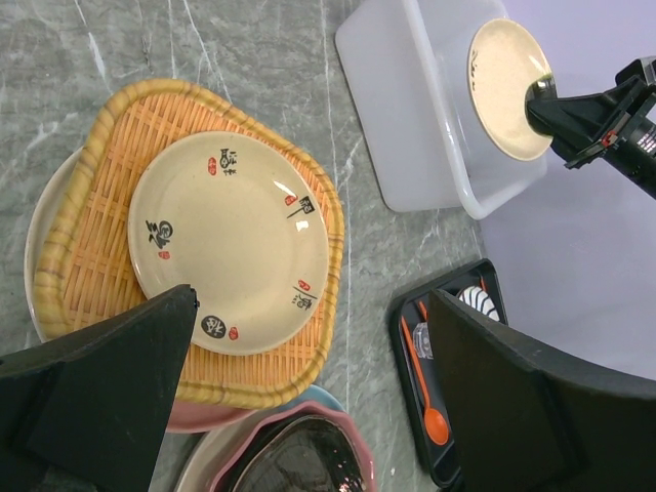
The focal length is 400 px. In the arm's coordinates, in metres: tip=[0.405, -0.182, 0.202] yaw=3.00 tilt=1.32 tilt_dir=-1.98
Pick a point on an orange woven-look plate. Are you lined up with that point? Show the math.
Orange woven-look plate: pixel (85, 281)
Going straight down, the gripper lands at: (122, 333)
Error right in the image ≈ -0.044 m
Error up in the image ≈ 0.018 m
Image right, in the arm's axes = (cos(yaw), sin(yaw)) = (cos(3.00), sin(3.00)) = (-0.990, 0.141)
Image up, in the arm's axes = (-sin(yaw), cos(yaw)) = (-0.141, -0.990)
Move = error right · image right + error up · image up = -0.044 · (-0.990, 0.141) + 0.018 · (-0.141, -0.990) = (0.041, -0.024) m
Target = tip + move = (0.405, -0.182) + (0.041, -0.024) = (0.446, -0.206) m
Length of the move = √(0.041² + (-0.024)²) = 0.048 m
Lined up (within 0.02 m)? 0.048 ≥ 0.02, so no
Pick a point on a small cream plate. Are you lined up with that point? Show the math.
Small cream plate: pixel (227, 220)
Going straight down, the gripper lands at: (122, 333)
Error right in the image ≈ 0.034 m
Error up in the image ≈ 0.076 m
Image right, in the arm's axes = (cos(yaw), sin(yaw)) = (cos(3.00), sin(3.00)) = (-0.990, 0.141)
Image up, in the arm's axes = (-sin(yaw), cos(yaw)) = (-0.141, -0.990)
Move = error right · image right + error up · image up = 0.034 · (-0.990, 0.141) + 0.076 · (-0.141, -0.990) = (-0.044, -0.070) m
Target = tip + move = (0.405, -0.182) + (-0.044, -0.070) = (0.361, -0.252) m
Length of the move = √((-0.044)² + (-0.070)²) = 0.083 m
Lined up (within 0.02 m)? 0.083 ≥ 0.02, so no
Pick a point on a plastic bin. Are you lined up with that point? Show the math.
Plastic bin: pixel (404, 48)
Going straight down, the gripper lands at: (122, 333)
Error right in the image ≈ 0.198 m
Error up in the image ≈ 0.314 m
Image right, in the arm's axes = (cos(yaw), sin(yaw)) = (cos(3.00), sin(3.00)) = (-0.990, 0.141)
Image up, in the arm's axes = (-sin(yaw), cos(yaw)) = (-0.141, -0.990)
Move = error right · image right + error up · image up = 0.198 · (-0.990, 0.141) + 0.314 · (-0.141, -0.990) = (-0.240, -0.283) m
Target = tip + move = (0.405, -0.182) + (-0.240, -0.283) = (0.165, -0.465) m
Length of the move = √((-0.240)² + (-0.283)²) = 0.371 m
Lined up (within 0.02 m)? 0.371 ≥ 0.02, so no
